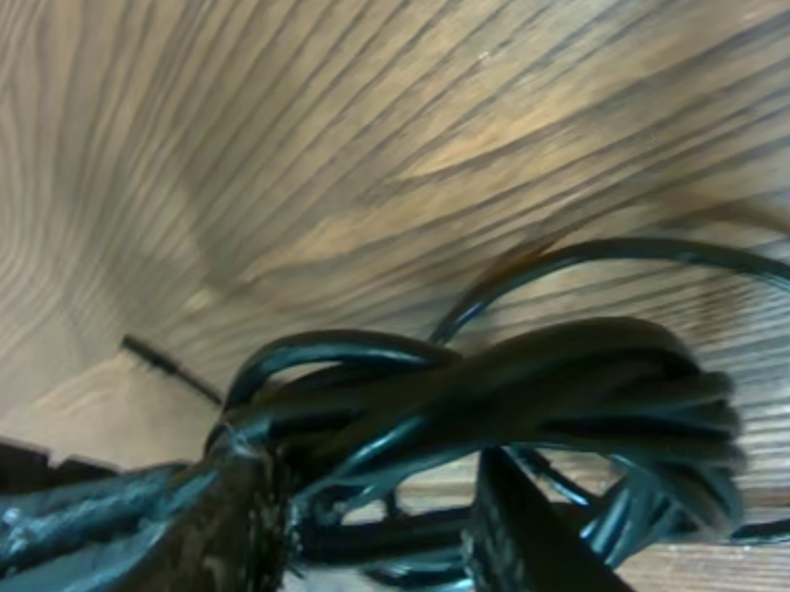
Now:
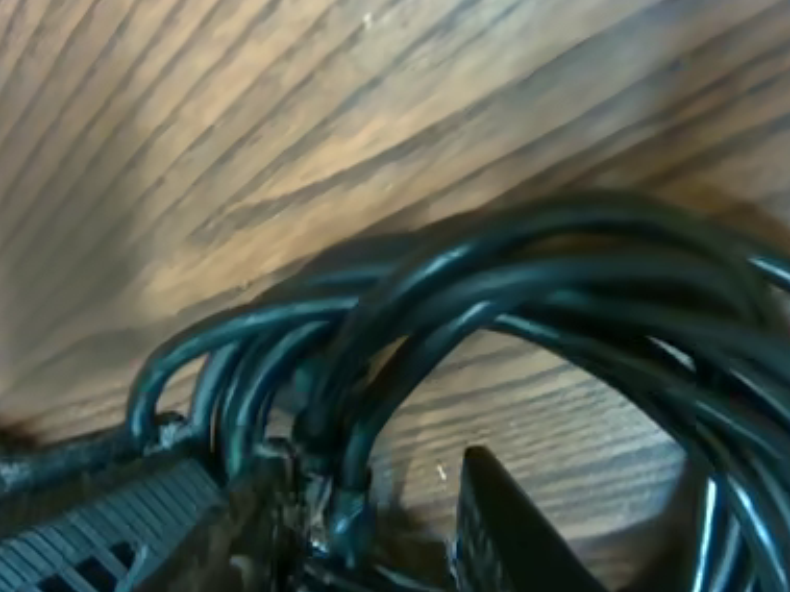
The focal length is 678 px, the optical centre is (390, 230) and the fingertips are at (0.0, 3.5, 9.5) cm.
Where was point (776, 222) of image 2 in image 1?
[785, 206]
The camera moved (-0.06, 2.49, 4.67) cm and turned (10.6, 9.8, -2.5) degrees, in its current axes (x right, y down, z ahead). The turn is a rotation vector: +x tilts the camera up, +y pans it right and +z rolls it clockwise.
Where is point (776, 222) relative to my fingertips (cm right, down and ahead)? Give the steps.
Match in image 1: (785, 206)
Lens distortion: small
Without the rotation = (785, 206) rotated by (-10.6, -9.8, 2.5) degrees = (644, 343)
Parallax in x = 644 − 776 = -132 px
Pixels from centre = 644 − 390 = 254 px
Depth = (focal length × move right − pixels from centre × move ahead) ÷ parallax = (678 × (-0.06) − 254 × 4.67) ÷ (-132) = (-40.68 − 1186.18) ÷ (-132) = -1226.86 ÷ (-132) = 9.3 cm
Right of the camera = (x − centre x) × depth ÷ focal length = (776 − 390) × 9.3 ÷ 678 = 5.3 cm
Down from the camera = (y − centre y) × depth ÷ focal length = (222 − 230) × 9.3 ÷ 678 = -0.1 cm
Offset = (right, down, depth) − fingertips = (5.3, -0.1, 9.3) − (0.0, 3.5, 9.5) = (5.3, -3.6, -0.2) cm
Is that point where the fingertips would close? no
